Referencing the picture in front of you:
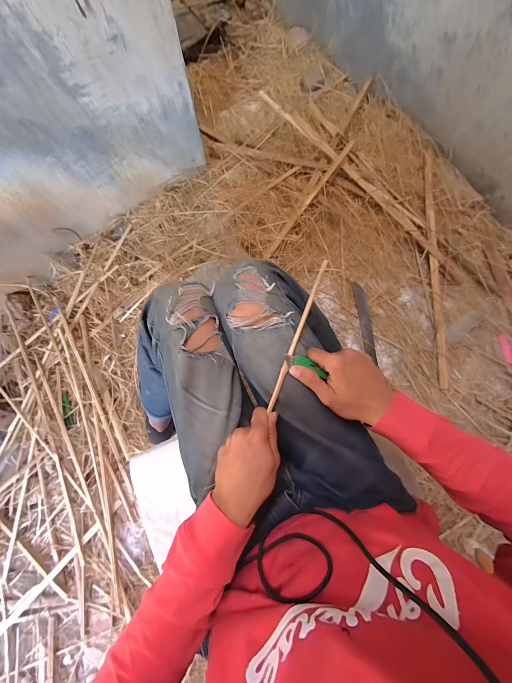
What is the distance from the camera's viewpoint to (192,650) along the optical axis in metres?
0.312

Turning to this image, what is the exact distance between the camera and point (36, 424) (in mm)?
835

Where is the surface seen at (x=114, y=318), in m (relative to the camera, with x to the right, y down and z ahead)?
(-0.453, -0.072, 0.908)

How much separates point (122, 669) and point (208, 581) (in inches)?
4.48

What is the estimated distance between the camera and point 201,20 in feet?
3.752

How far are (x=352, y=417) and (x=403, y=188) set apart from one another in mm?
964

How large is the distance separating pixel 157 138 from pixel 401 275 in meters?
0.854

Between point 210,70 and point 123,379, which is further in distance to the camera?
point 210,70

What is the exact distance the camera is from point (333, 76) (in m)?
1.119

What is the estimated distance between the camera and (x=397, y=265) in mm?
946

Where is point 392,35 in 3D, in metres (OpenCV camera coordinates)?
(0.451, -1.012, 0.937)

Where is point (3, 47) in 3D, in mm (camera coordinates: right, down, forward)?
(-445, -518, 499)

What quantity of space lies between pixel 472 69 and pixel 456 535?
4.299ft

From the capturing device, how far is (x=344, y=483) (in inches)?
16.55

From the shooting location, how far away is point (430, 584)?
0.256 meters

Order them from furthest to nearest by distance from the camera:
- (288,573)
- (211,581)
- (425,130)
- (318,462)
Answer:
1. (425,130)
2. (318,462)
3. (288,573)
4. (211,581)

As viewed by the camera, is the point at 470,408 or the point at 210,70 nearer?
the point at 470,408

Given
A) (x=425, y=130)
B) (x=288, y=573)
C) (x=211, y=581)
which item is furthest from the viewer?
(x=425, y=130)

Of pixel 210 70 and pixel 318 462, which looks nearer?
pixel 318 462

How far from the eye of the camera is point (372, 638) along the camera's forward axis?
234 mm

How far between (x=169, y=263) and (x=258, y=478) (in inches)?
30.09

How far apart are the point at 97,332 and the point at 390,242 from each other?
100.1 centimetres

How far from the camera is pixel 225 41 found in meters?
1.147
